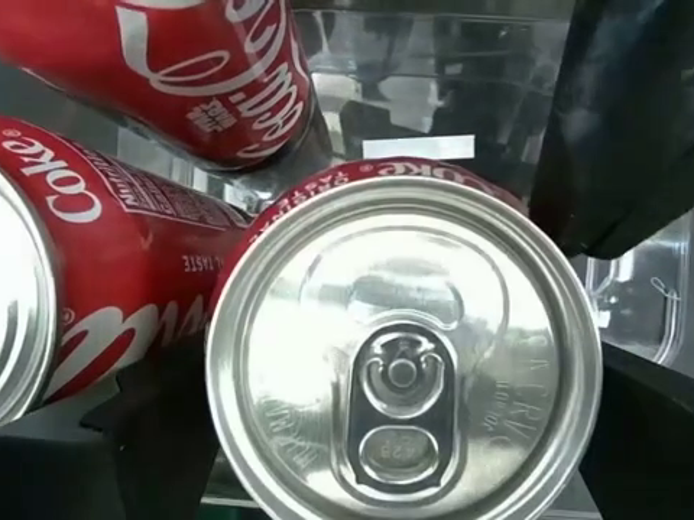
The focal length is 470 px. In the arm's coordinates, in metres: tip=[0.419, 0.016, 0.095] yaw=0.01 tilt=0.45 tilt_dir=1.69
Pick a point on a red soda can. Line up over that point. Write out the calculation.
Red soda can: at (404, 377)
Where the gripper would land: (393, 346)
Gap right in the picture ≈ 0.001 m
Gap up in the picture ≈ -0.001 m
Picture right, in the arm's axes = (cos(yaw), sin(yaw)) = (cos(0.01), sin(0.01)) = (1.000, 0.010)
Picture up, in the arm's axes = (-sin(yaw), cos(yaw)) = (-0.010, 1.000)
Move = gap right × picture right + gap up × picture up = 0.001 × (1.000, 0.010) + (-0.001) × (-0.010, 1.000) = (0.001, -0.001) m
Goal = tip + move = (0.419, 0.016) + (0.001, -0.001) = (0.420, 0.015) m
Distance to move = √(0.001² + (-0.001)²) = 0.001 m
Lined up before moving (within 0.02 m)? 0.001 < 0.02, so yes
